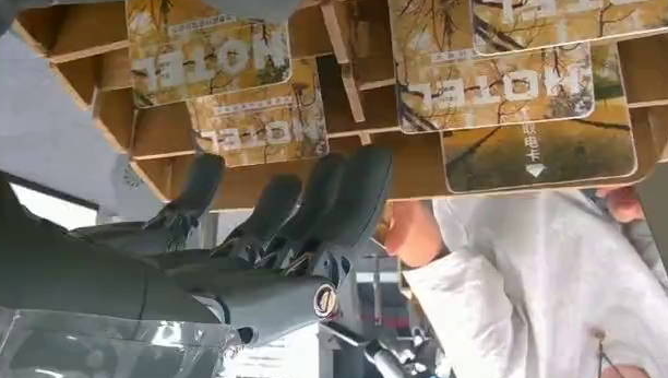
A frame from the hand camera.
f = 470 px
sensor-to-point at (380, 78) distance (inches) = 6
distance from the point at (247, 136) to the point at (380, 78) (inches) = 2
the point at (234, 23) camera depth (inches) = 5
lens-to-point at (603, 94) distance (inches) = 5
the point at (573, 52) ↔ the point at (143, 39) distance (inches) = 5
